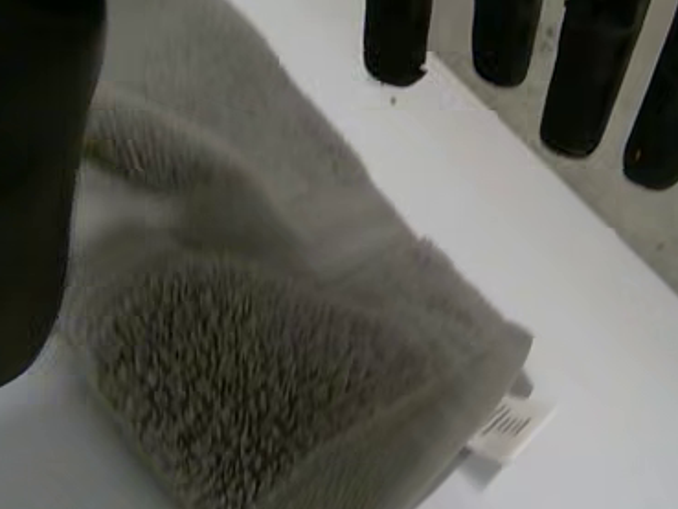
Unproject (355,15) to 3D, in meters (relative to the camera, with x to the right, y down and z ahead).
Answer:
(0.014, -0.187, 0.586)

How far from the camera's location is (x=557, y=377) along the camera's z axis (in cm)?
32.6

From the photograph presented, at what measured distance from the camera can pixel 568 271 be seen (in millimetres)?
453

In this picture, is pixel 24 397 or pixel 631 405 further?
pixel 631 405

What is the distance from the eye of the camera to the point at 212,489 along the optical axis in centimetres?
16.3

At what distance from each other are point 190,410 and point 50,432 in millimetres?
31

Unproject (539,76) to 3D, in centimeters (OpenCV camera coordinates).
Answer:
(16.5, -14.6, 60.0)

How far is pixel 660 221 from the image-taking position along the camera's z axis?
581 mm

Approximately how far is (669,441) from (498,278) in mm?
121

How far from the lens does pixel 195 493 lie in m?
0.16

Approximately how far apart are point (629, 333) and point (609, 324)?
0.069 ft

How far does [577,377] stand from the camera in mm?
341

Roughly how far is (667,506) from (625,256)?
0.30m

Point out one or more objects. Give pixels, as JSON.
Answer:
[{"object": "small white label", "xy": [508, 419]}]

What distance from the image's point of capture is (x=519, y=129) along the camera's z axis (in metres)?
0.62

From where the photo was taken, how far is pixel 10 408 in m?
0.16
